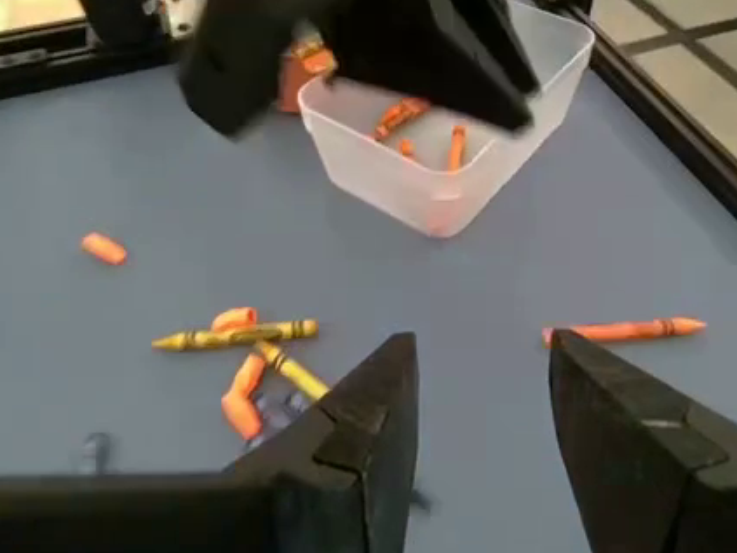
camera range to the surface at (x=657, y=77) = 178.6cm
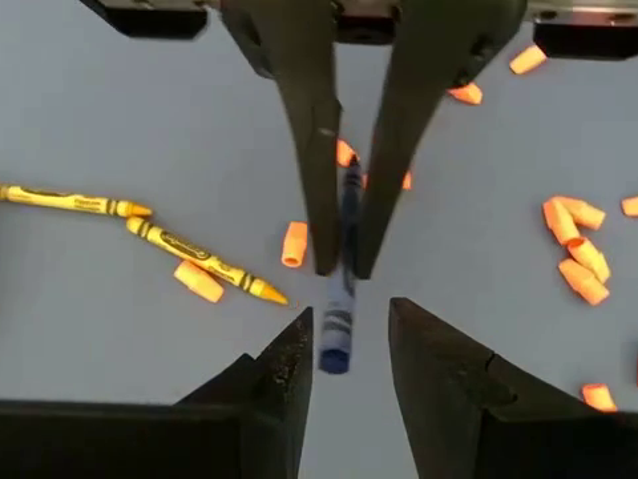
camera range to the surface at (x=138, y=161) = 23.7cm
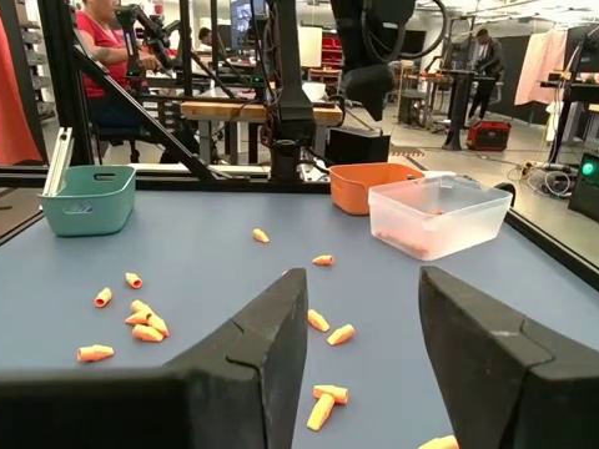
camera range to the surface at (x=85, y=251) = 51.4cm
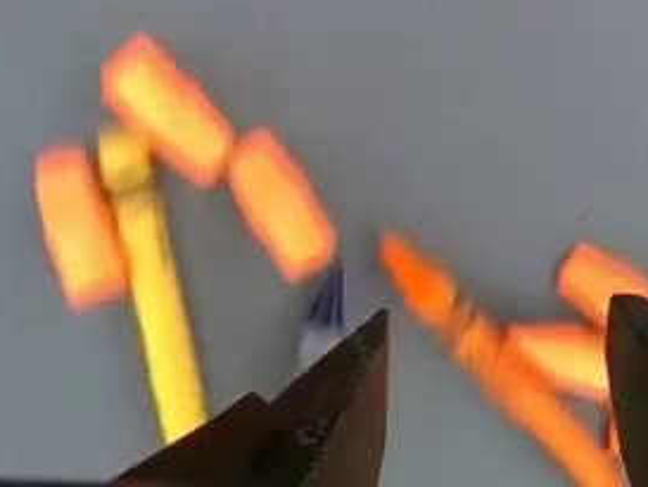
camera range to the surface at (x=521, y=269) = 15.5cm
